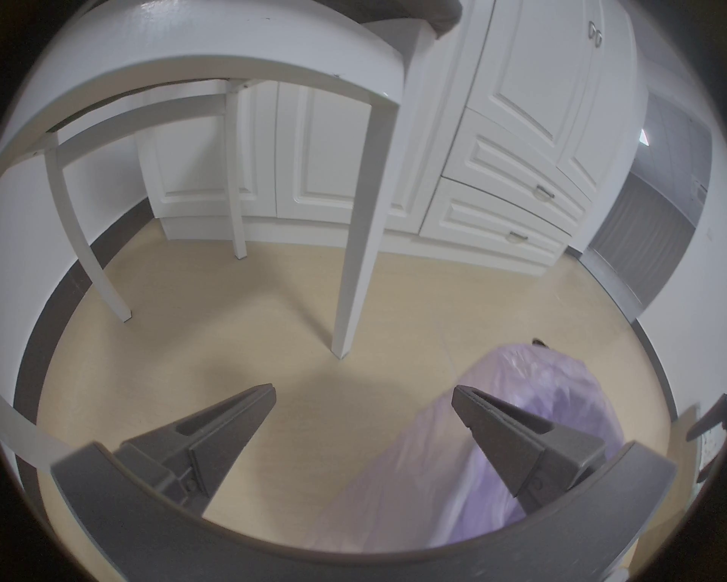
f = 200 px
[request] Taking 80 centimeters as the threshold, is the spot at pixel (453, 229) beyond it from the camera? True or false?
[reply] False
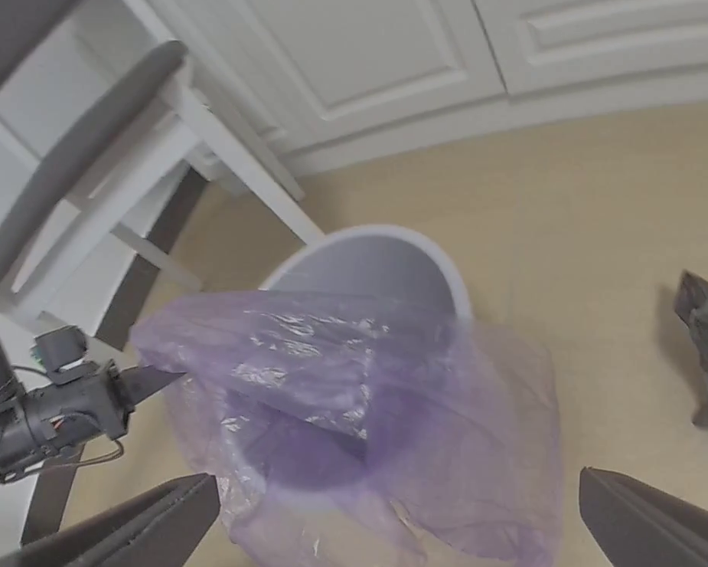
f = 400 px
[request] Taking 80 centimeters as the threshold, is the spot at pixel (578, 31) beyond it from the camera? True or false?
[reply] False
